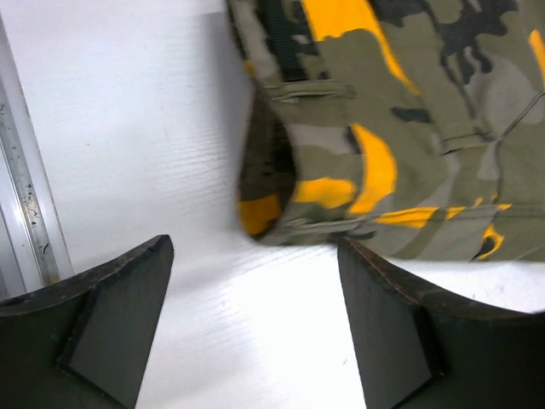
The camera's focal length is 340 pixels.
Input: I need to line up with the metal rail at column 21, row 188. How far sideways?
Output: Left: 13.2 cm.
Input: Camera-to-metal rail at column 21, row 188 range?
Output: About 18.5 cm.
